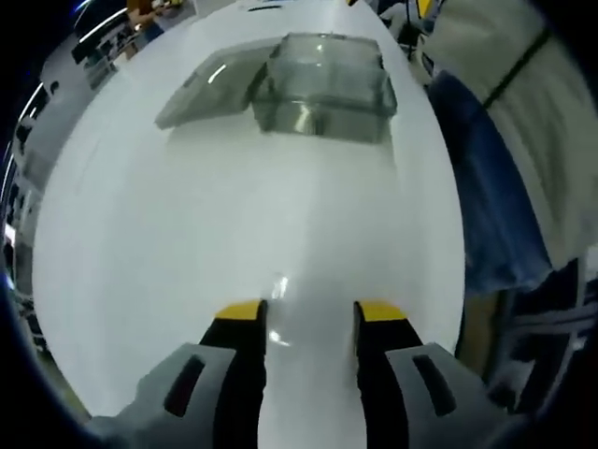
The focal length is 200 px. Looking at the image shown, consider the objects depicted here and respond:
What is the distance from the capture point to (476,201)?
173 mm

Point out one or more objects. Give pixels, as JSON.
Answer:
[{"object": "box", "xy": [322, 86]}]

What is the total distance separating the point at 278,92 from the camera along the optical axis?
0.576 ft

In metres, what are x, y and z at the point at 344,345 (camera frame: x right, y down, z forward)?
(0.025, 0.088, 0.115)

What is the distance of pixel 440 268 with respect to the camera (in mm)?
130

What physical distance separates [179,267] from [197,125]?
0.495 ft

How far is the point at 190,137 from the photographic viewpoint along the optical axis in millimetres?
174

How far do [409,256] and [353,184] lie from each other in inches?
2.80

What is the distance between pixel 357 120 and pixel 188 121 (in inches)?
6.08

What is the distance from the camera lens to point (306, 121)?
0.15 metres

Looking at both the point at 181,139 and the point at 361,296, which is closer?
the point at 361,296

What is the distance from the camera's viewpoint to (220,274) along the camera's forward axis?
13.1 cm

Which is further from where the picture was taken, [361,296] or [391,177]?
[391,177]

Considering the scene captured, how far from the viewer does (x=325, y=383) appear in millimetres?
104

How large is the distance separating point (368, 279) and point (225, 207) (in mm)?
120

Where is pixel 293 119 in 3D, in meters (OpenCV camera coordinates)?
(-0.011, -0.081, 0.149)

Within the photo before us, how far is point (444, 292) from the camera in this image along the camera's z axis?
0.405 ft
